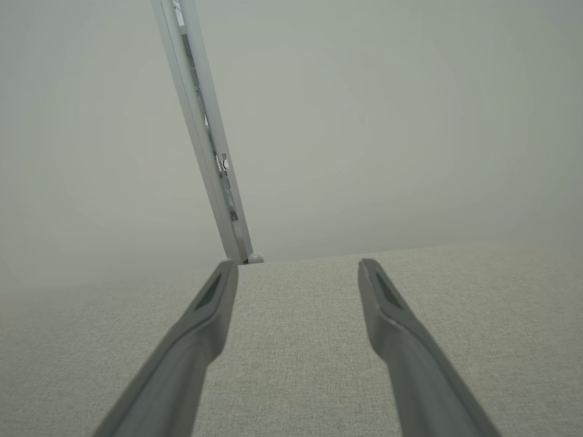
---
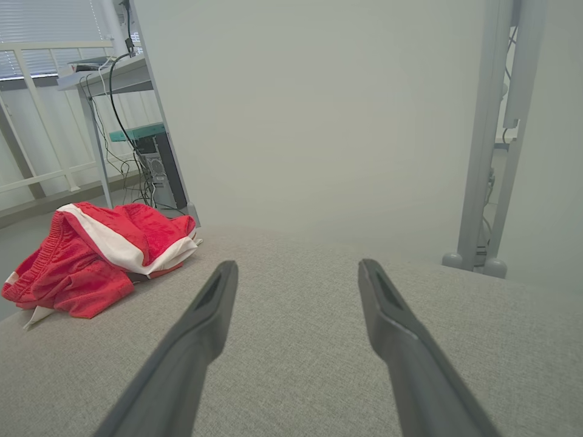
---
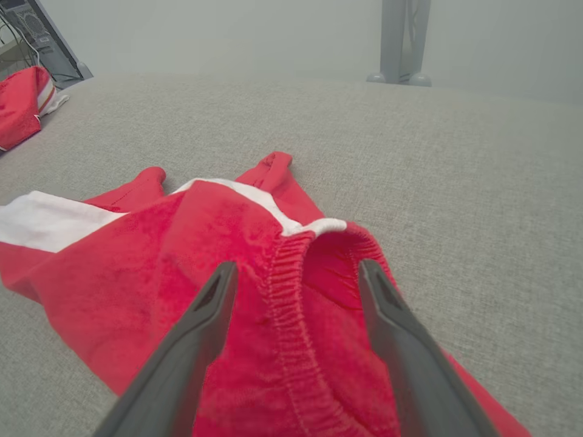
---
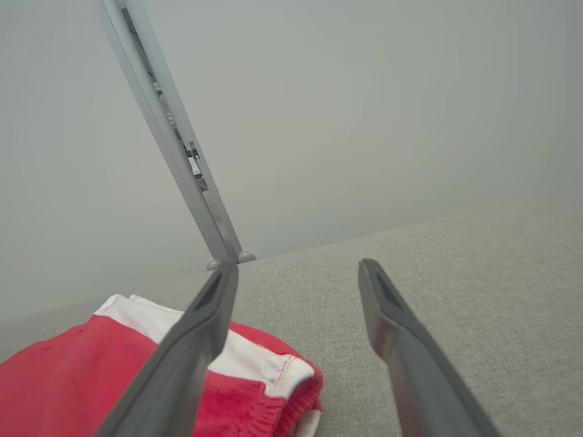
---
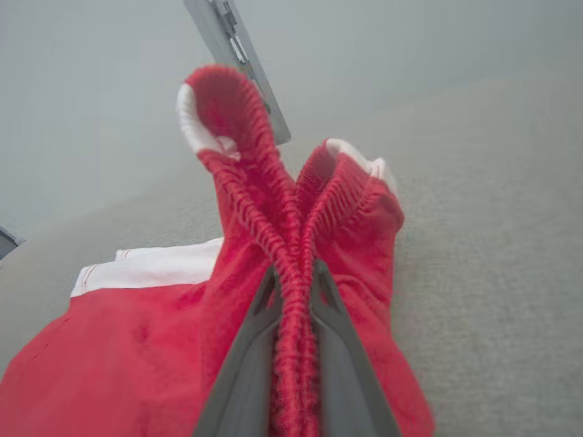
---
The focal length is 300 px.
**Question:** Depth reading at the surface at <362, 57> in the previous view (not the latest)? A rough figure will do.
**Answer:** about 53 centimeters

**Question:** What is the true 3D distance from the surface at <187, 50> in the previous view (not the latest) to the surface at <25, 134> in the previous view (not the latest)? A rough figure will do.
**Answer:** about 39 centimeters

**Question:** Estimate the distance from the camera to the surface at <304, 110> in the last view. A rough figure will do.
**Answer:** about 63 centimeters

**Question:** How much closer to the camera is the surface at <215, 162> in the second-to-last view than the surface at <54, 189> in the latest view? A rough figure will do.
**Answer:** 23 centimeters

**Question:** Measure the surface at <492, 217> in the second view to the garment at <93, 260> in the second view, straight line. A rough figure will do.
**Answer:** about 67 centimeters

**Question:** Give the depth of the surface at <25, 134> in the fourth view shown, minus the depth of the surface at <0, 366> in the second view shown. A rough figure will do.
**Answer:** 31 centimeters

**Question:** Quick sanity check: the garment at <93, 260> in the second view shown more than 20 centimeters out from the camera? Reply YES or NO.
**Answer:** YES

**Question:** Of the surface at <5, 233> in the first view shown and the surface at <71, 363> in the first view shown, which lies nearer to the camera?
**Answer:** the surface at <71, 363> in the first view shown

